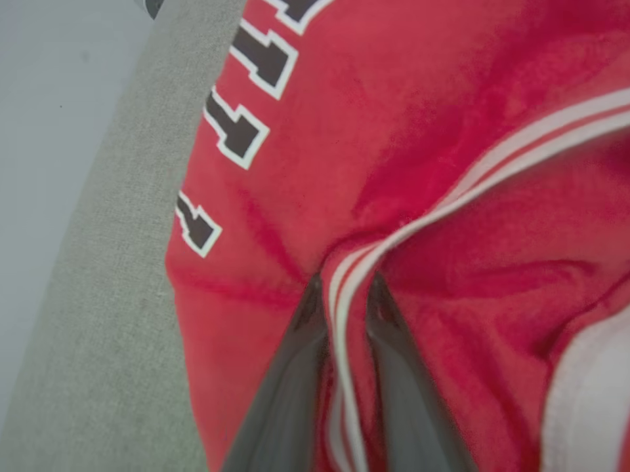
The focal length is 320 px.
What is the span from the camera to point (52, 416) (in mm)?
206

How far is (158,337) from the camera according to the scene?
17.9 cm

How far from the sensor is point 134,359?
183mm

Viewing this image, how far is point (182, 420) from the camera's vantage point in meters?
0.158

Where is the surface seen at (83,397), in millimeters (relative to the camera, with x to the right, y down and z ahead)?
(-132, 93, 196)

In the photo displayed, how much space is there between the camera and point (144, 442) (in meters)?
0.166

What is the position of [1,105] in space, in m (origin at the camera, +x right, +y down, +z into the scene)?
(-0.266, -0.111, 0.286)

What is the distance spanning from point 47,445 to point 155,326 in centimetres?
10.9

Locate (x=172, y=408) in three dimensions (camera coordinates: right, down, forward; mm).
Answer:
(-68, 83, 163)

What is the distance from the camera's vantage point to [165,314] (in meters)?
0.179

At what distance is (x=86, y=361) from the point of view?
7.92 inches

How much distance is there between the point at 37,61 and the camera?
0.296 metres

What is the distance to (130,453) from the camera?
169 mm
